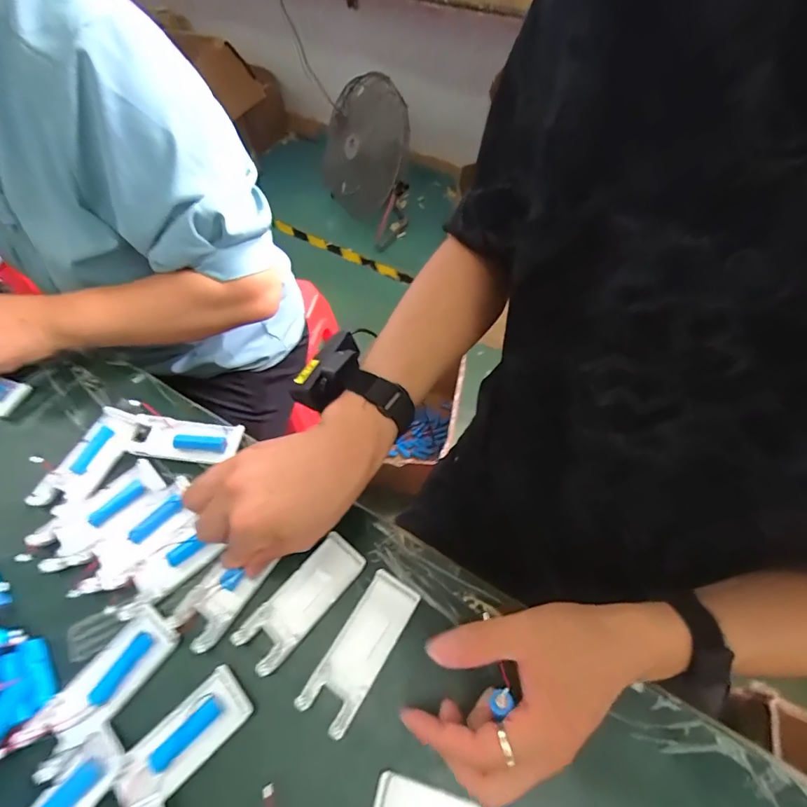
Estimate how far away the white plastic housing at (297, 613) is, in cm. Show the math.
Opposite edges: (363, 557), (256, 673)
True span ≈ 12.2 cm
Apparent span = √((363 - 256)² + (673 - 557)²) = 158 px
Focal length ≈ 450 px
Depth = focal length · true span / apparent span = 450 · 12.2 / 158 = 34.7 cm
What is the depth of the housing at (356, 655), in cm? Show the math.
Opposite edges: (416, 593), (328, 734)
True span ≈ 12.3 cm
Apparent span = √((416 - 328)² + (734 - 593)²) = 166 px
Depth = focal length · true span / apparent span = 450 · 12.3 / 166 = 33.3 cm
